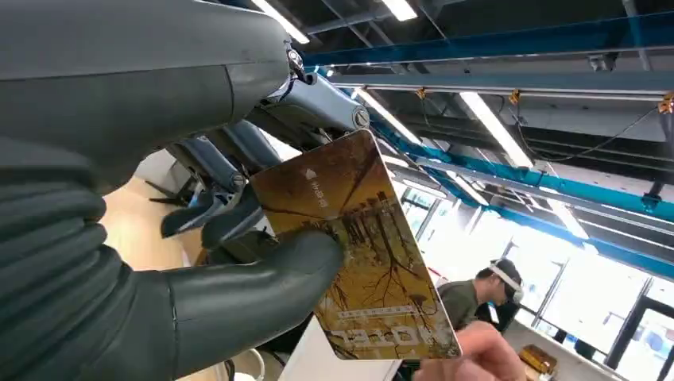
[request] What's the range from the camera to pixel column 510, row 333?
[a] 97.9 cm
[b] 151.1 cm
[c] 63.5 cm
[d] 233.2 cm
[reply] d
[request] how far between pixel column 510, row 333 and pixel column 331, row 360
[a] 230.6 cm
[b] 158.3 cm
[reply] a
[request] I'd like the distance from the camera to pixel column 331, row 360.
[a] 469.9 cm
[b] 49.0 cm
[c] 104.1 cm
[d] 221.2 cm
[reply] b
